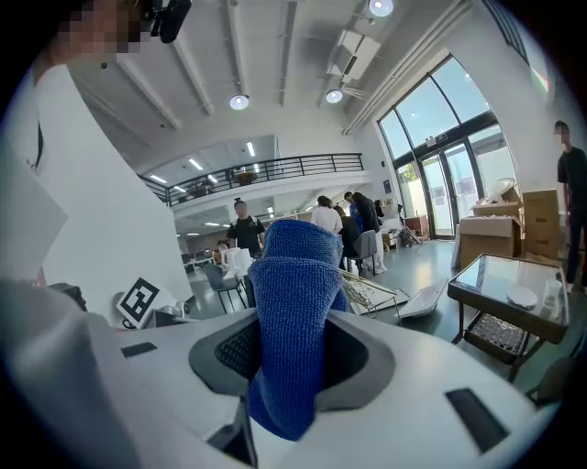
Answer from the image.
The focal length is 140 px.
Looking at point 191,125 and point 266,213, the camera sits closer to point 191,125.
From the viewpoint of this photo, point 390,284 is 1.7m away.
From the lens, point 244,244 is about 2.0m away.
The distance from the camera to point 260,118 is 4.2m.
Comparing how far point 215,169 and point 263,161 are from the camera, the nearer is point 263,161.
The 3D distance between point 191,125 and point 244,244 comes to 5.8m.
